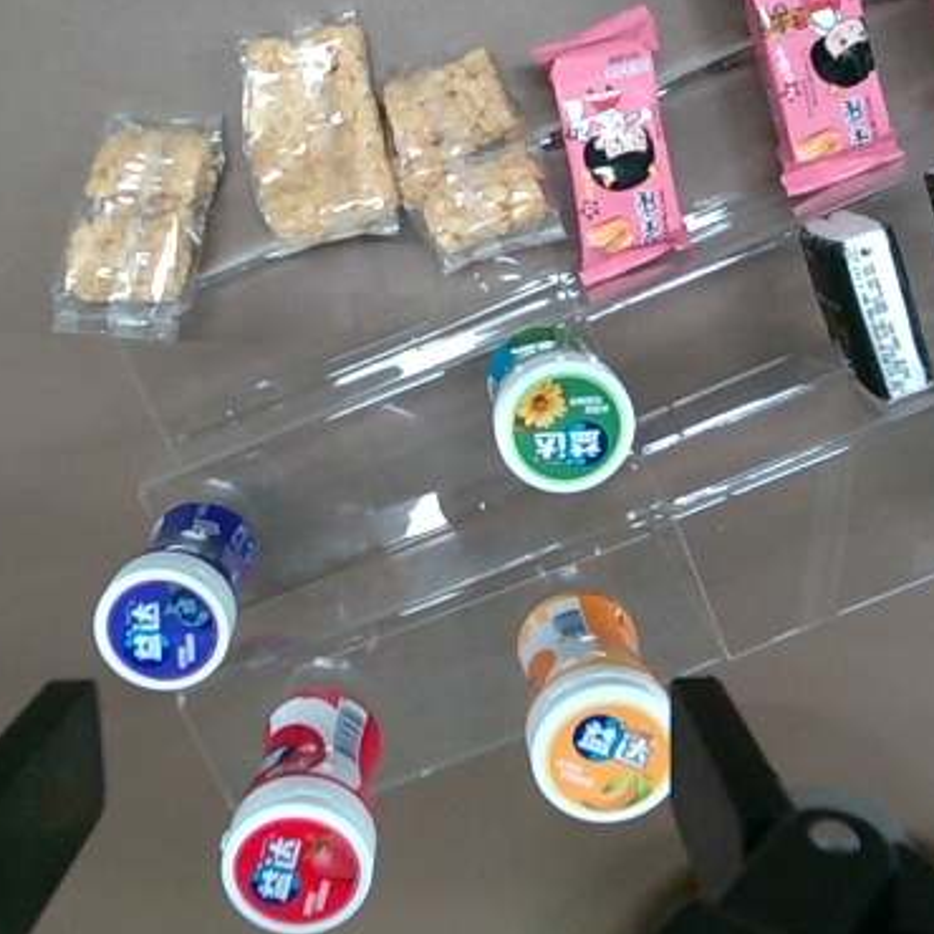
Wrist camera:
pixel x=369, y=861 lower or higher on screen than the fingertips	lower
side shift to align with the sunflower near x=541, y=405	42 millimeters to the right
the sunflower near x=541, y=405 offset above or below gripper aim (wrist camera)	4 millimeters up
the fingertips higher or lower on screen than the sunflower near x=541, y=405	lower
